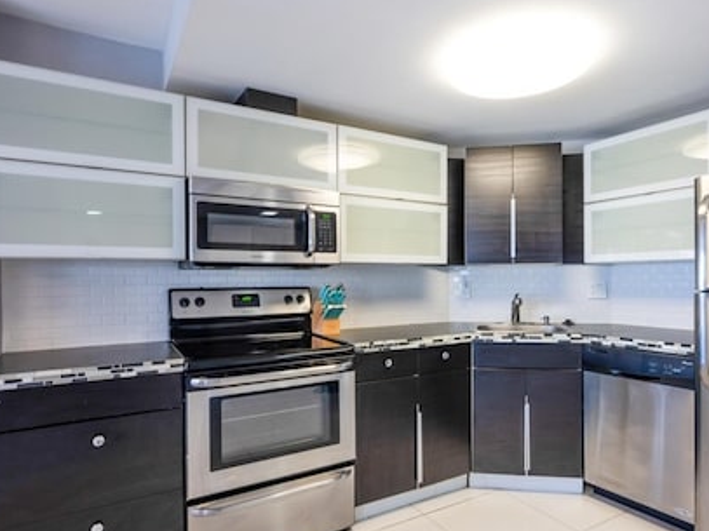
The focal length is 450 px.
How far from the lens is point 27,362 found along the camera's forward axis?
6.26ft

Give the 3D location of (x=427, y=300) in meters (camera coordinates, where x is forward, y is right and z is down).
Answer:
(3.26, 0.56, 0.26)

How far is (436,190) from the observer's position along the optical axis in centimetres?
288

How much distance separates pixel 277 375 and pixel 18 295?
1.22 meters

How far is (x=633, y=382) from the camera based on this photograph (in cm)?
222

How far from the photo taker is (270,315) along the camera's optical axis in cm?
265

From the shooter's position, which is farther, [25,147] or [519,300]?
[519,300]

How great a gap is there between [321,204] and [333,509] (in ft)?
5.06

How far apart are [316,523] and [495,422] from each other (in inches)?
45.4

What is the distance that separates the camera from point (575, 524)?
2.16m

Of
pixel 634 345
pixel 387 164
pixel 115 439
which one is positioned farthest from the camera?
pixel 387 164

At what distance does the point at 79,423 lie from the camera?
1.78 m

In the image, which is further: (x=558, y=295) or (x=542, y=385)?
(x=558, y=295)

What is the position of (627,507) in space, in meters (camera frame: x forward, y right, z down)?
(2.29, 1.51, 1.33)

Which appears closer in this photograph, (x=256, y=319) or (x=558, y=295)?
(x=256, y=319)

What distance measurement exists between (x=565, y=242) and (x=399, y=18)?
1854 mm

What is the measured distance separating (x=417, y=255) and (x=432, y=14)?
1433 millimetres

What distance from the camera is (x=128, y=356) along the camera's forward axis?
6.59ft

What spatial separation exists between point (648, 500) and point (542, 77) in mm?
2169

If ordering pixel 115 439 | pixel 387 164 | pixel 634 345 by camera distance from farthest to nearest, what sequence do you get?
pixel 387 164 → pixel 634 345 → pixel 115 439

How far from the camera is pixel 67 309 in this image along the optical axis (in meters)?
2.24

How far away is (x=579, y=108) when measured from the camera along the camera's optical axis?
252 cm

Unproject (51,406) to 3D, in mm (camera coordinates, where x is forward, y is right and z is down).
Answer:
(1750, -1103, 524)
